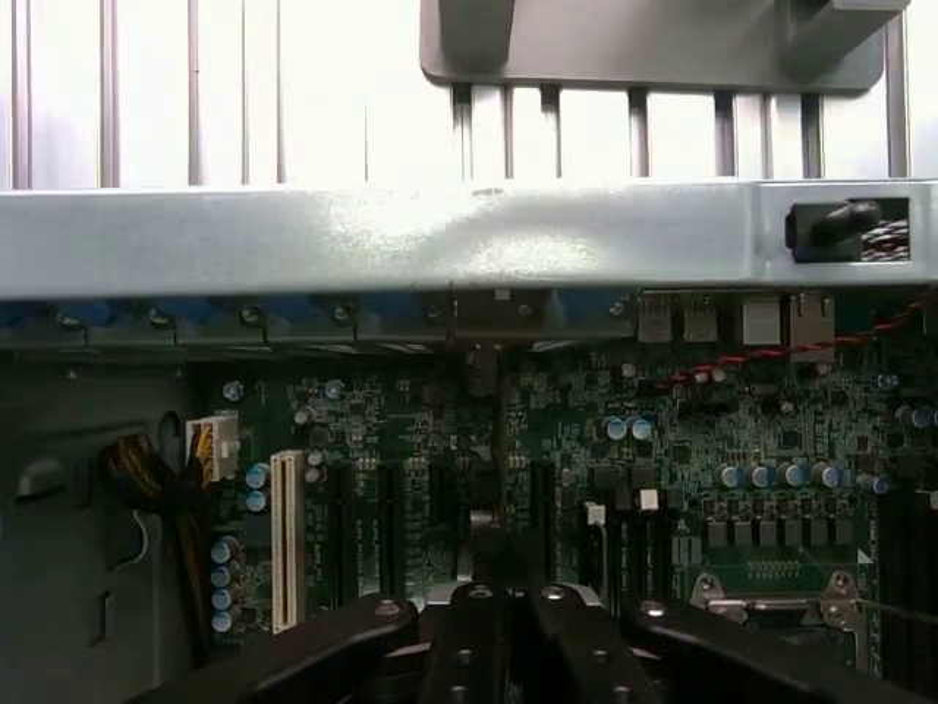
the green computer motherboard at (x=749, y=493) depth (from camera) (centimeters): 23.6
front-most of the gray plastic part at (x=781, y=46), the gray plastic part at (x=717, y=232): gray plastic part at (x=717, y=232)
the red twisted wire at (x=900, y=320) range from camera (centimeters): 23.3
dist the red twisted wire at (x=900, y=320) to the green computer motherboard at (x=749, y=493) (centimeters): 9.4
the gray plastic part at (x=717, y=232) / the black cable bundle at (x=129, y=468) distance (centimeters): 16.8
